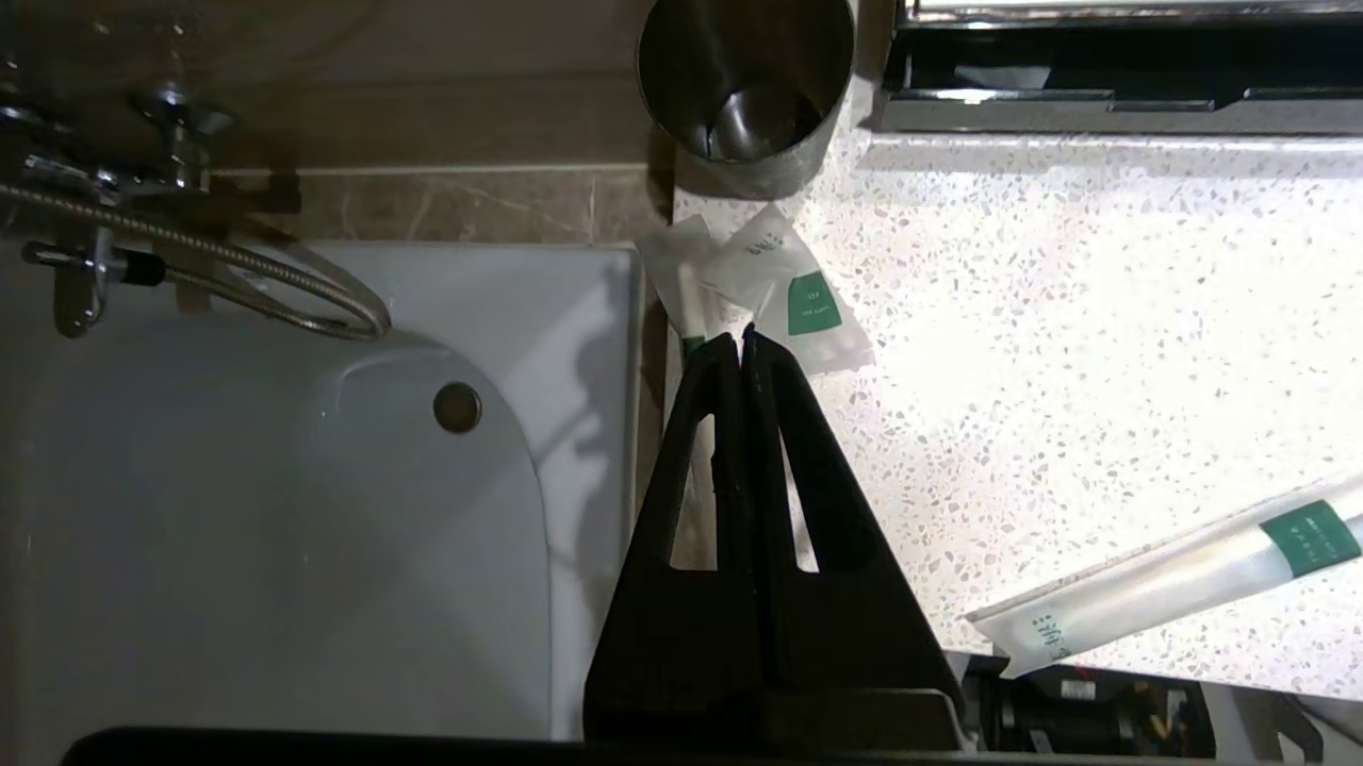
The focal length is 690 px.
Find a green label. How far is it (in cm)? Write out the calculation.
Position in the image: (1310, 538)
Endpoints: (1299, 508), (1322, 567)
Apparent span = sqrt((1322 - 1299)^2 + (567 - 508)^2) = 63 px
Real span ≈ 2.6 cm
Distance from the camera = focal length * real span / apparent span = 690 * 2.6 / 63 = 28.5 cm
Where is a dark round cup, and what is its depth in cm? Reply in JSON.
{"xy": [746, 84], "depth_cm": 34.5}
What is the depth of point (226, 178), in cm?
70.4
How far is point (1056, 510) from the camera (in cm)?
33.4
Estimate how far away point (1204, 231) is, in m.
0.315
